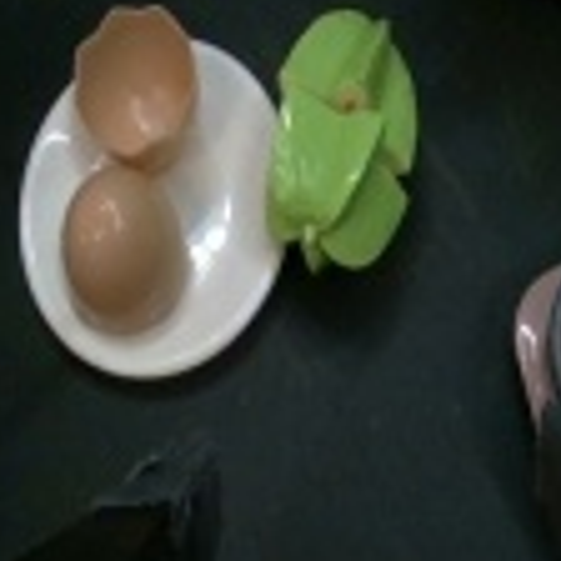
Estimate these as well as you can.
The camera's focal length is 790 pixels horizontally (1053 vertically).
Q1. What is the true 3D distance from point (343,483) to point (558,137)? A rough figure will do.
A1. Roughly 13cm.

Q2. Could you estimate how far point (17,398) is from the camera? A rough figure will do.
A2. Estimated at 29cm.

Q3. need distance point (468,343) to point (2,257)
A rough figure will do.
A3. About 17cm.

Q4. I'm wondering how far point (413,413) is from point (498,262). A rough figure will do.
A4. ~5cm

Q5. Can you tell how far point (413,413) is from the camera? A rough figure will do.
A5. Depth: 27cm.

Q6. Less than 20cm between the lens and point (498,262)? True or false?
A6. False

Q7. How far does point (2,257) lie from the point of view of this shot? A rough figure will do.
A7. Roughly 31cm.

